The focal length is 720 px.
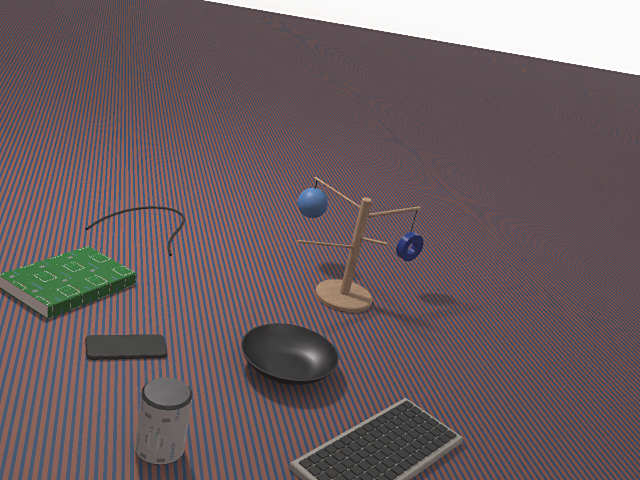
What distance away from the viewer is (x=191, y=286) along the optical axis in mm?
1565

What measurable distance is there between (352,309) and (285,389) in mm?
341

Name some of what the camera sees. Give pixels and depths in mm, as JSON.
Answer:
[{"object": "book", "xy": [66, 281], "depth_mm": 1429}]

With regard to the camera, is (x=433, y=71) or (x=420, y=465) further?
(x=433, y=71)

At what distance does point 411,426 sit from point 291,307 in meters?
0.426

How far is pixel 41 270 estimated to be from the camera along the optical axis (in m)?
1.448

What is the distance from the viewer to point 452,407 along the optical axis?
1352mm

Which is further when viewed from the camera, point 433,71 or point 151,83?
point 433,71

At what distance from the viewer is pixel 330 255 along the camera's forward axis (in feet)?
6.052

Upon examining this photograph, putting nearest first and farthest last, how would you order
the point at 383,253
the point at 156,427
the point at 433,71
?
1. the point at 156,427
2. the point at 383,253
3. the point at 433,71

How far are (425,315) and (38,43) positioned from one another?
2420 mm

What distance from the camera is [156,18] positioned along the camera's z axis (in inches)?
172.13

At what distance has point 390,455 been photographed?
1174 millimetres

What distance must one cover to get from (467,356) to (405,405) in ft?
0.929

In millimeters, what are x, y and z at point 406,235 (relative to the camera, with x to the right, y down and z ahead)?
(201, -10, 1678)

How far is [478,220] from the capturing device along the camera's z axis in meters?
2.295

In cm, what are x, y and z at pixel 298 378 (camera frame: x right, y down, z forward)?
(-4.0, 25.5, 133.1)

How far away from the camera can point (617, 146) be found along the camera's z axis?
12.106ft
